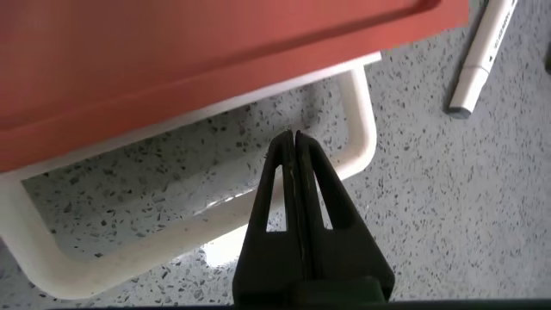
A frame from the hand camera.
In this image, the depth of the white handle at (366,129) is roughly 130 mm.
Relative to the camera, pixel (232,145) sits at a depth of 153 mm.
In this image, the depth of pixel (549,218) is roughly 288 mm.
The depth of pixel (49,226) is 127 mm.
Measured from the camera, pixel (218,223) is 111 mm away.
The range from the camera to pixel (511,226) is 265 mm.
